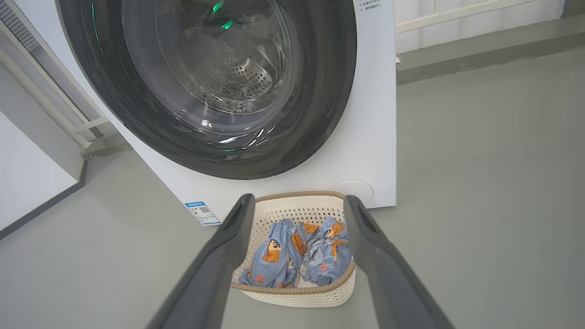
Along the viewing direction, how far away is the basket at pixel <283, 207>?
(A) 2.71 metres
(B) 1.25 metres
(C) 0.57 metres
(D) 5.90 metres
=> C
Give me the range from the camera to the spot at <513, 171>.
(A) 0.56 metres
(B) 0.17 metres
(C) 0.30 metres
=> A
What's the camera depth reading for the spot at <221, 236>?
(A) 0.08 metres
(B) 0.04 metres
=> A
the spot at <298, 81> or the spot at <460, 204> nearer to camera
(A) the spot at <298, 81>
(B) the spot at <460, 204>
=> A
Determine whether the spot at <343, 299> is positioned at a distance of less than 0.94 metres from the camera.
(A) No
(B) Yes
=> B
